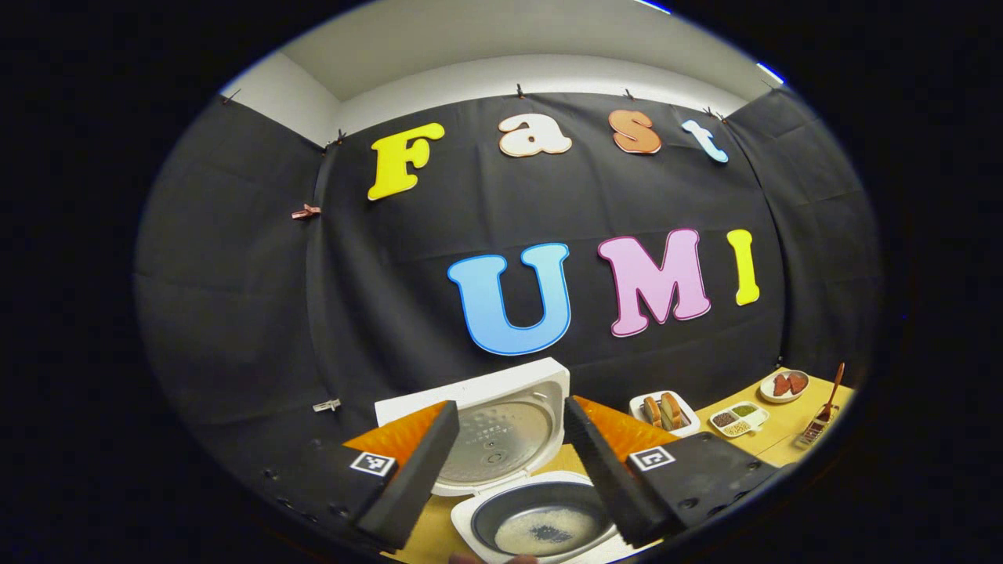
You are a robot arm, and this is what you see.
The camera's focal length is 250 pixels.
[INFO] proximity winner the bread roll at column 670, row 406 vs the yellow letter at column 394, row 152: the bread roll
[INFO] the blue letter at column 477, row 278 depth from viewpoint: 658 millimeters
